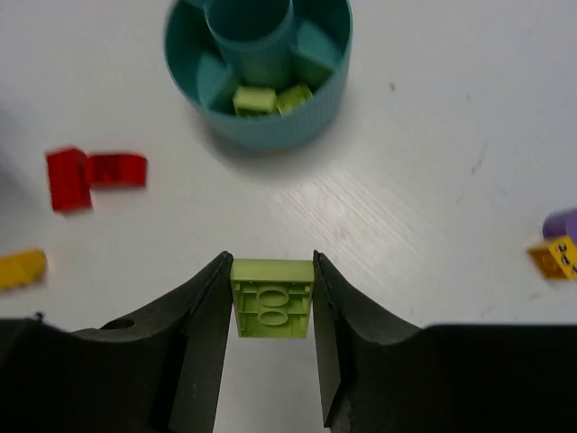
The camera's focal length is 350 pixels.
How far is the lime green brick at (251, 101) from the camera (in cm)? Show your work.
Physical size ~ 3.4 cm
Opposite edges: (233, 101), (275, 101)
Size in the image = 275 - 233 = 42 px
Depth = focal length * physical size / size in the image = 350 * 3.4 / 42 = 28.3 cm
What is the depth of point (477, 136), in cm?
33.6
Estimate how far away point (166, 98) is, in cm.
37.4
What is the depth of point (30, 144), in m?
0.38
